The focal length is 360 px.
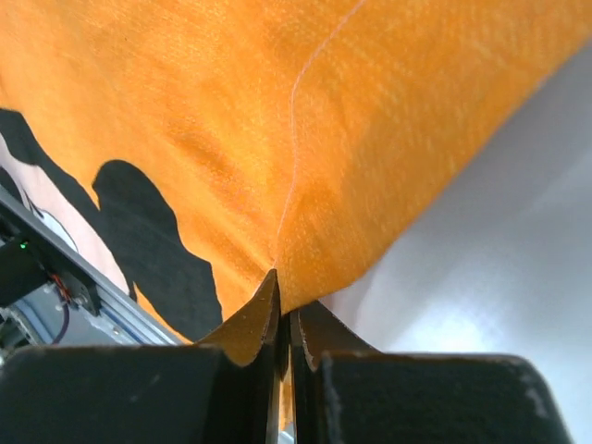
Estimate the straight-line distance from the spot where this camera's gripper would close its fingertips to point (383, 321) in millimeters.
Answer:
49

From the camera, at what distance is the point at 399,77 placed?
0.326 feet

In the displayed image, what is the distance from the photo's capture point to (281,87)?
0.403ft

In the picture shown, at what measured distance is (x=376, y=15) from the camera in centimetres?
9.5

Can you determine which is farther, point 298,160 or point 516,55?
point 298,160

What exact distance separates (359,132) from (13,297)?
46.0cm

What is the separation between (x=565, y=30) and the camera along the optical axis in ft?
0.252

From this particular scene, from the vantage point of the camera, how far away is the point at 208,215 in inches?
7.24

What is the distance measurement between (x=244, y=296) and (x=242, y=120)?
9.9 centimetres

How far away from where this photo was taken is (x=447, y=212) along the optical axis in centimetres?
11.5

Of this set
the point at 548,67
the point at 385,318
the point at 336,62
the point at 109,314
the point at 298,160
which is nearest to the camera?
the point at 548,67

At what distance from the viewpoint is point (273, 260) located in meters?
0.167

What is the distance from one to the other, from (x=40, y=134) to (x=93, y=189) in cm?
5.4

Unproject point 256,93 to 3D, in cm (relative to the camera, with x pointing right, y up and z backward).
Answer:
(-1.4, 4.7, -13.0)

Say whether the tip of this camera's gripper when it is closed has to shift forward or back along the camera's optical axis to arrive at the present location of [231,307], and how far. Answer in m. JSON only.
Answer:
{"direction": "forward", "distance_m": 0.071}

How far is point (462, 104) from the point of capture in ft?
0.313

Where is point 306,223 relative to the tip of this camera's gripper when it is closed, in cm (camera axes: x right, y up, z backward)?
(0.8, 2.1, 1.5)

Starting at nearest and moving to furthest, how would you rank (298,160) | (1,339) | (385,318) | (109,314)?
1. (298,160)
2. (385,318)
3. (109,314)
4. (1,339)

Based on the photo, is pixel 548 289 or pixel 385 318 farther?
pixel 385 318

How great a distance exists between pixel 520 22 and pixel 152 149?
0.162m

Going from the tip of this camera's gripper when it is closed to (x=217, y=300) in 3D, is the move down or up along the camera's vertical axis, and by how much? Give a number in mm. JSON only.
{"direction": "down", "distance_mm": 27}

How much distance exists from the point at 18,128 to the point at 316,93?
266 mm

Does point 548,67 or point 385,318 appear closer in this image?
point 548,67

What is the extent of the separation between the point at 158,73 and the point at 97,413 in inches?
5.95

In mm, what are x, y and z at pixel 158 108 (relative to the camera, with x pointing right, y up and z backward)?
(-62, 53, -163)

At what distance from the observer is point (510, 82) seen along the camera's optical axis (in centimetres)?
8.7

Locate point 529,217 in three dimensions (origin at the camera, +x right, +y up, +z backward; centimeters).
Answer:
(6.6, 0.2, -10.2)
